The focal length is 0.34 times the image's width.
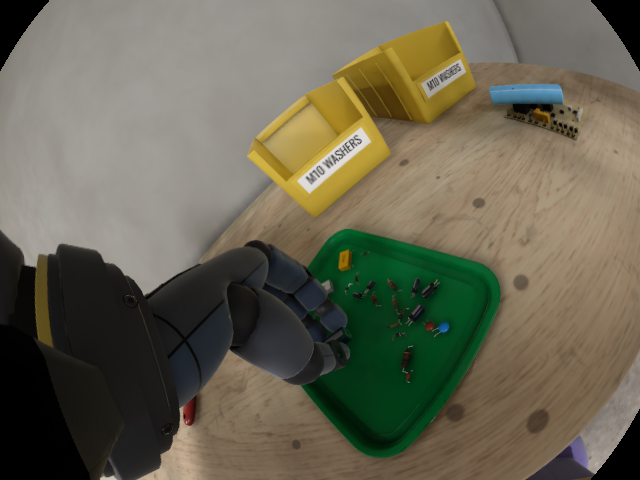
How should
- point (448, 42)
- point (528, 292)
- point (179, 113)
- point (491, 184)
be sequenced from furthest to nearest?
1. point (179, 113)
2. point (448, 42)
3. point (491, 184)
4. point (528, 292)

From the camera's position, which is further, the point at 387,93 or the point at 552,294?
the point at 387,93

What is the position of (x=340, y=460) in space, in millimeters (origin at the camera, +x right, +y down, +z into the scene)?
(14, 150, 93)

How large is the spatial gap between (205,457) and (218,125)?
650mm

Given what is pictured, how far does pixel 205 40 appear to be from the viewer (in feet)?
1.052

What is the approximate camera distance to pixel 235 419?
165 millimetres

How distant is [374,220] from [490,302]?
0.144 meters

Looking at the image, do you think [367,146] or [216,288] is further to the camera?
[367,146]

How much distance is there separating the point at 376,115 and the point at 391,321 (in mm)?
393

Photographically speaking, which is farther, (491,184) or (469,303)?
(491,184)

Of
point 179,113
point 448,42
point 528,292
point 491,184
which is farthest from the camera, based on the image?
point 179,113

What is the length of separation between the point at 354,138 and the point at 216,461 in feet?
1.395

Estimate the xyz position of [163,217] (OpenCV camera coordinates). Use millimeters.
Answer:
(-469, -67, 535)

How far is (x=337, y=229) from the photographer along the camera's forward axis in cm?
25.4

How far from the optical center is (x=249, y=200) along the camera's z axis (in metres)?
0.589

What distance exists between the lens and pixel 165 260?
0.606m

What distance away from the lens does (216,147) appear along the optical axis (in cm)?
48.6

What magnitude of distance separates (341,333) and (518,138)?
0.257 m

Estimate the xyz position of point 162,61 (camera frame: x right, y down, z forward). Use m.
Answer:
(-0.397, -0.450, 0.312)

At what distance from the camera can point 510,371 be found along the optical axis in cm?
7.2

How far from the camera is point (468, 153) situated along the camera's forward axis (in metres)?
0.183

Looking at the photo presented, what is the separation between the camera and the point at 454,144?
20.5 cm

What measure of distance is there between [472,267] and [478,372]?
0.067 m
